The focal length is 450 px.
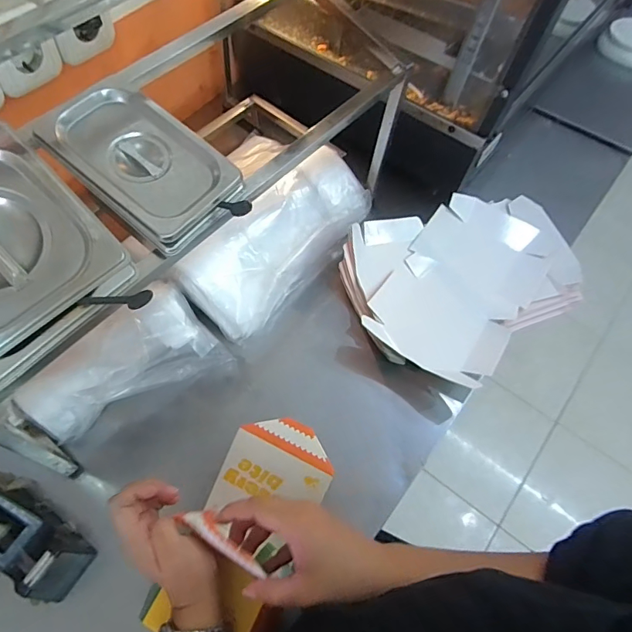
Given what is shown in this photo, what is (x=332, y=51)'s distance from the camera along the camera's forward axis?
72.4cm

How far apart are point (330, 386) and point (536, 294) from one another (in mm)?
316

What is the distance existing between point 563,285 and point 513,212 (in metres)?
0.140

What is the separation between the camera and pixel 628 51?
99.3cm

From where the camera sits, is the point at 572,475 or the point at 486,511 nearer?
the point at 486,511

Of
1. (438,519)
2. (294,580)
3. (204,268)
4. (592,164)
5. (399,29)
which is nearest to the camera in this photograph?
(294,580)

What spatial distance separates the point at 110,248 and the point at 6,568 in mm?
331

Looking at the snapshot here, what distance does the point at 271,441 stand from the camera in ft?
1.503

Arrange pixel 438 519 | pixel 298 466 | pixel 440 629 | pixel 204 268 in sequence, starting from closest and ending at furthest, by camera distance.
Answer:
pixel 440 629 → pixel 298 466 → pixel 204 268 → pixel 438 519

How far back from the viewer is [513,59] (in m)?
0.584

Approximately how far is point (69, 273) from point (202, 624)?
306 mm

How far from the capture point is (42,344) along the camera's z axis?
341 mm

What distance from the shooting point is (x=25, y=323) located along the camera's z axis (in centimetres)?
34.0

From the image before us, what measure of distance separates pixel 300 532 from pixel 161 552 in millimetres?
110

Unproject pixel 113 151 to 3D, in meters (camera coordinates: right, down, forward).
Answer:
(-0.193, -0.155, 0.418)

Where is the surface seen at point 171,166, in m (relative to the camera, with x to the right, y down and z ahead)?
(-0.138, -0.140, 0.421)

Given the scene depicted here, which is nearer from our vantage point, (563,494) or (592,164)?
(592,164)

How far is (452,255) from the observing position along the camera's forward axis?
2.265 ft

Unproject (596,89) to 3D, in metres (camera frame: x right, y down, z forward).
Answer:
(0.589, -0.480, 1.054)

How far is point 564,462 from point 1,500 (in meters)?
1.559

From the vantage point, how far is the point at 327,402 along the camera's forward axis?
598mm

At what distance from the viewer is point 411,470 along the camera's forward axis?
0.548 metres

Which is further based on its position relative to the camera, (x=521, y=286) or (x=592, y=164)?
(x=592, y=164)
